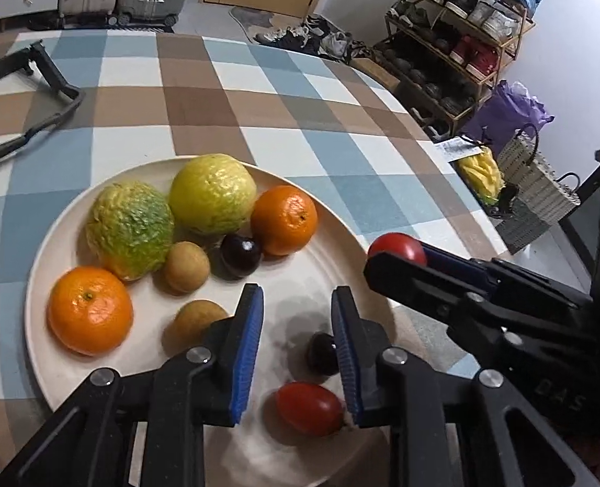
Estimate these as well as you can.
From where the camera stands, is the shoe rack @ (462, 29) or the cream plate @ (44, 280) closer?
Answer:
the cream plate
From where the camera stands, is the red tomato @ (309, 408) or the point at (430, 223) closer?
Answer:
the red tomato @ (309, 408)
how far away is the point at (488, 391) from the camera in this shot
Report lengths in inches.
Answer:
2.6 inches
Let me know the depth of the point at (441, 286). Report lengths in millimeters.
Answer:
139 millimeters
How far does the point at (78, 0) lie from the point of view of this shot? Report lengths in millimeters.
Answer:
990 millimeters
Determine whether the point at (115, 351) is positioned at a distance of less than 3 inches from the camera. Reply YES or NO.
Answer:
NO
